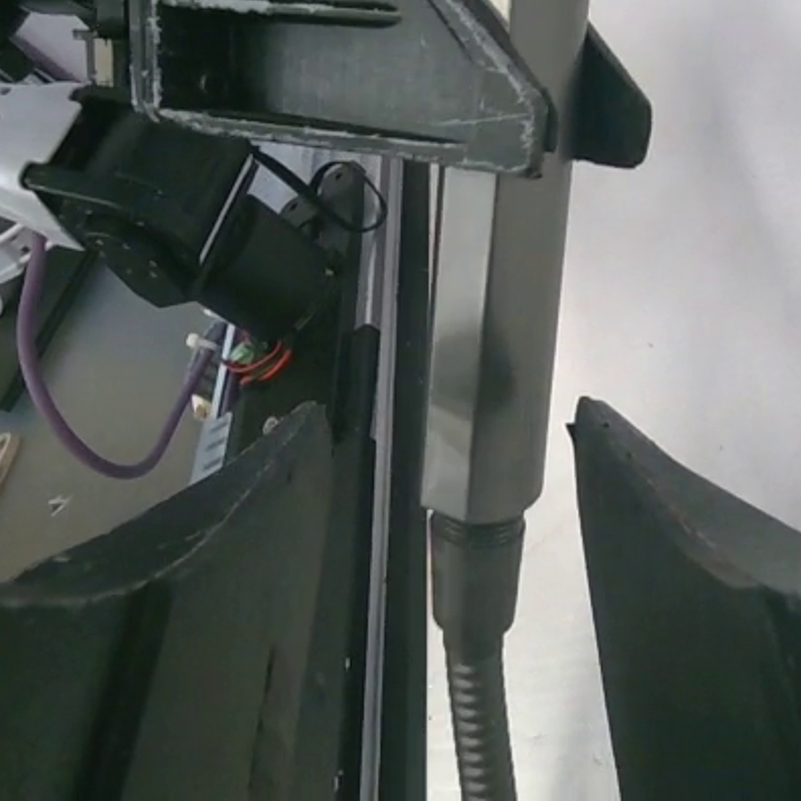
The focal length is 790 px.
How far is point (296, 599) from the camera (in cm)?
11.4
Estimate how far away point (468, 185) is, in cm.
14.4
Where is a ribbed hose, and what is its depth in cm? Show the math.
Pixel: (476, 684)
Endpoints: (455, 728), (507, 723)
Size in pixels = √((507 - 455)² + (728 - 723)²) = 52 px
Physical size ≈ 1.1 cm
Depth = focal length × physical size / size in pixels = 790 × 1.1 / 52 = 16.7 cm
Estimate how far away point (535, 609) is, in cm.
26.2
